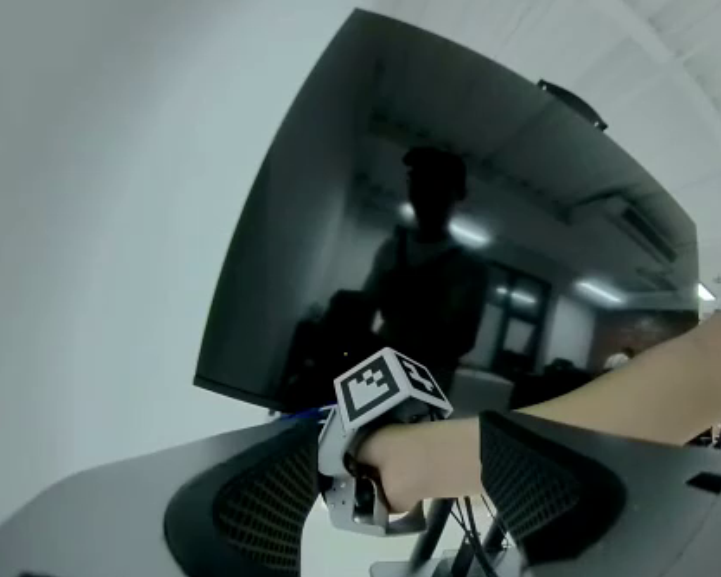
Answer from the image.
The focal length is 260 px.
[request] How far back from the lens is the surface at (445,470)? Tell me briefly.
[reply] Around 172 millimeters.
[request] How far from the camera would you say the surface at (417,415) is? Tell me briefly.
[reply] Somewhere near 212 millimeters.
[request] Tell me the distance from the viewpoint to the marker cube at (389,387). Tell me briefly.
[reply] Somewhere near 209 millimeters.
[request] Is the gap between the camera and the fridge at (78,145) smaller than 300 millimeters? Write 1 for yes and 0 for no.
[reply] I don't see any fridge in this image.
